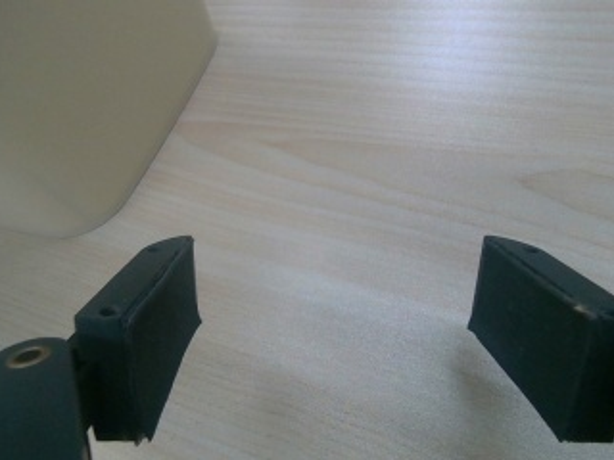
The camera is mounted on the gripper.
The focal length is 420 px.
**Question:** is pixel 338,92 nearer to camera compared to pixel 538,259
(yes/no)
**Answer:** no

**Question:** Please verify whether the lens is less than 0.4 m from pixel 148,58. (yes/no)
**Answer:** yes

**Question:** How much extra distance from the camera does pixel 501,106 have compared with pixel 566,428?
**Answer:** roughly 0.092 m

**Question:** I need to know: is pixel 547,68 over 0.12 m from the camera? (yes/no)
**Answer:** yes

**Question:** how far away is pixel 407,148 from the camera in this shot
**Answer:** roughly 0.161 m

